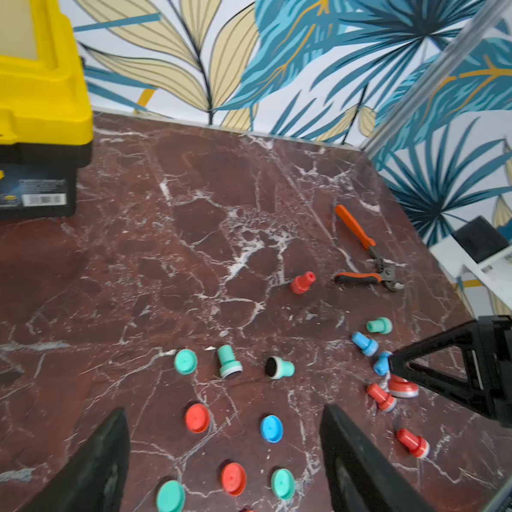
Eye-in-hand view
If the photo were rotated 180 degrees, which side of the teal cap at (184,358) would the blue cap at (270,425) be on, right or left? left
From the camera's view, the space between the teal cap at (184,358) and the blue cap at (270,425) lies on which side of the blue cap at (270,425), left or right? left
